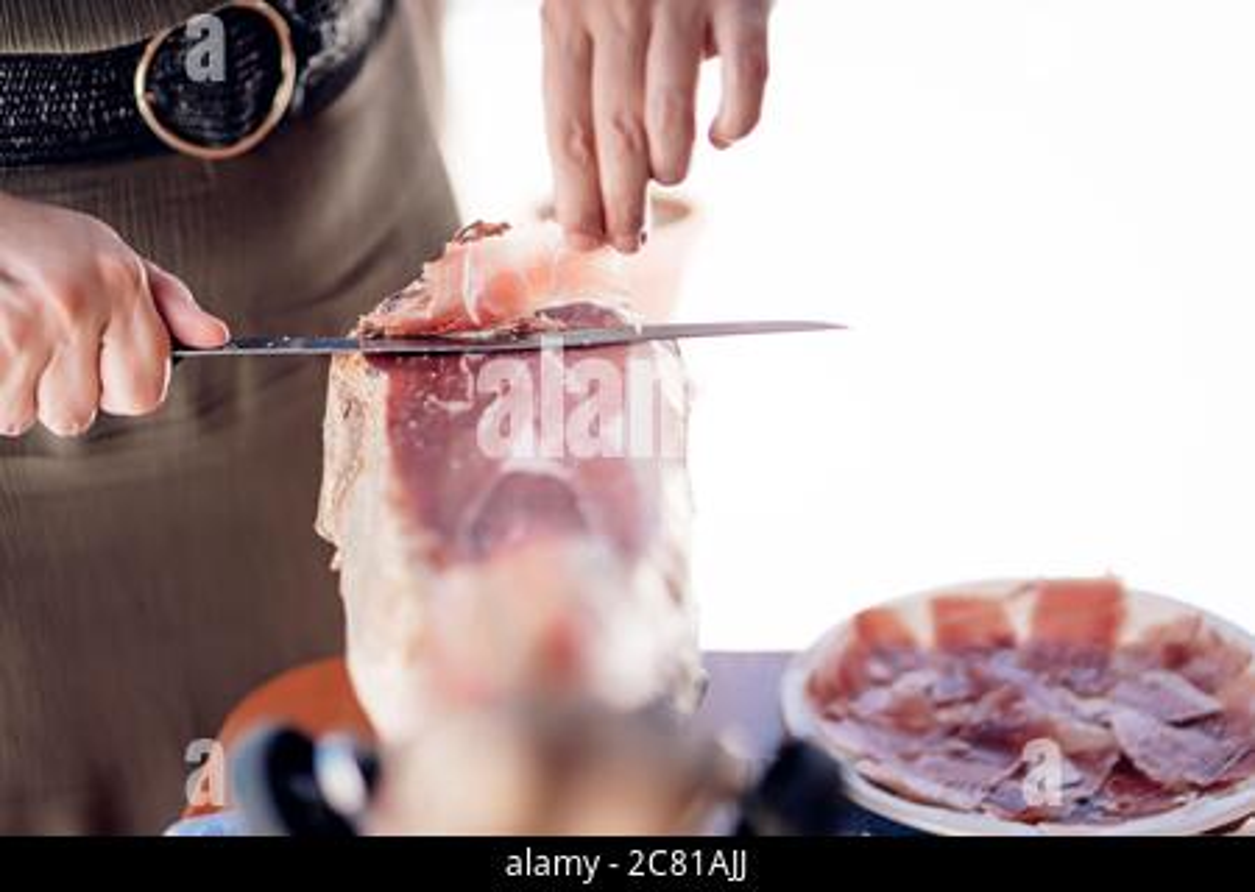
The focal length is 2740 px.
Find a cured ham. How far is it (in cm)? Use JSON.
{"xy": [508, 497], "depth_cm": 113.1}
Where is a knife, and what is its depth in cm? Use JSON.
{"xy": [486, 338], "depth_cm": 119.0}
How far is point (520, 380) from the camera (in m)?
1.183
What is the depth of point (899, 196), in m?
1.220
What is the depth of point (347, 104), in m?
1.291
